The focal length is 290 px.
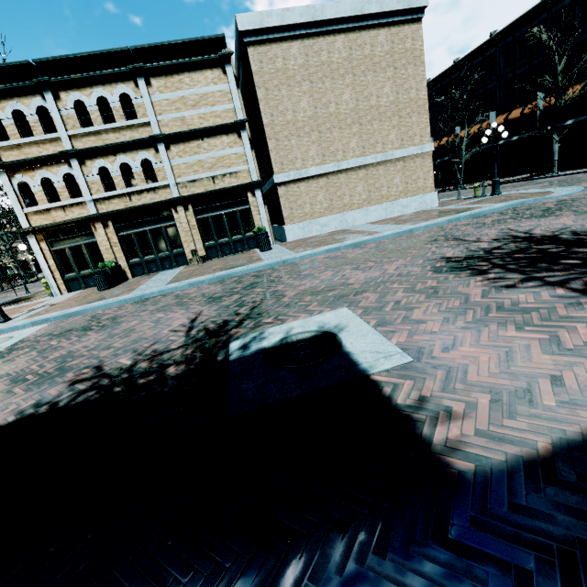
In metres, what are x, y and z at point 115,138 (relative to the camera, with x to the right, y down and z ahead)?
(-8.30, -7.23, 13.66)

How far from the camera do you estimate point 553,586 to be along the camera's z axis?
131 cm

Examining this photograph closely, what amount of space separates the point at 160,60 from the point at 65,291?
11.8 metres

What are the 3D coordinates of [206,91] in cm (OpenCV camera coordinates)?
(-411, -959, 1392)

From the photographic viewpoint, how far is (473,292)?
4.59 m

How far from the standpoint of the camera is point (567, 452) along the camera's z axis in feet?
6.14

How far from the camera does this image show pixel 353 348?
145 inches

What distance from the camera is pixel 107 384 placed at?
4207mm

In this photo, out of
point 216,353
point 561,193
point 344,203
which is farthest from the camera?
point 344,203

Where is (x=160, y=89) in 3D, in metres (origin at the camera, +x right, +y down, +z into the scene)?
(-6.16, -9.42, 13.55)

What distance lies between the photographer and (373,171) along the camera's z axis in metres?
16.4

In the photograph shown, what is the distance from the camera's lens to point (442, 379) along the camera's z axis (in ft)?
9.16

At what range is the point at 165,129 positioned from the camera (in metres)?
14.0

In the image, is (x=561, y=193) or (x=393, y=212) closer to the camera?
(x=561, y=193)

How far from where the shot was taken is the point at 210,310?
6.78 meters

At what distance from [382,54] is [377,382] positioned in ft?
60.1

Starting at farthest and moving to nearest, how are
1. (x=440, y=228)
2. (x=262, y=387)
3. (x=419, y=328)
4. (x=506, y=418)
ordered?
(x=440, y=228) → (x=419, y=328) → (x=262, y=387) → (x=506, y=418)

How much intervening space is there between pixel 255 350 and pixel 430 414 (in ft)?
8.11

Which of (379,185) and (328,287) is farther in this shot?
(379,185)

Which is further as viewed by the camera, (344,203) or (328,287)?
(344,203)

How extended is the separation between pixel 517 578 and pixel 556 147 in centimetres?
2923

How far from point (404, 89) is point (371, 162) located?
407 cm

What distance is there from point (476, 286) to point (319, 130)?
13.6m
